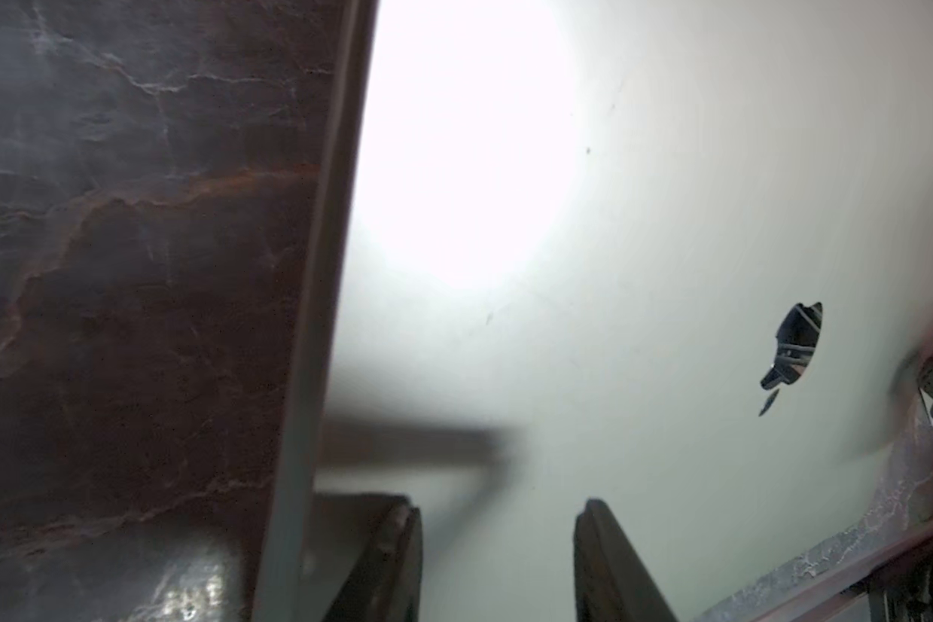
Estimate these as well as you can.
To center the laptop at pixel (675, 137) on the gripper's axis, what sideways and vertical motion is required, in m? 0.038 to the right and 0.058 up
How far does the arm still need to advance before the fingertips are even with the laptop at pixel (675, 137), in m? 0.042
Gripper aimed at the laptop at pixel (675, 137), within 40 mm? No
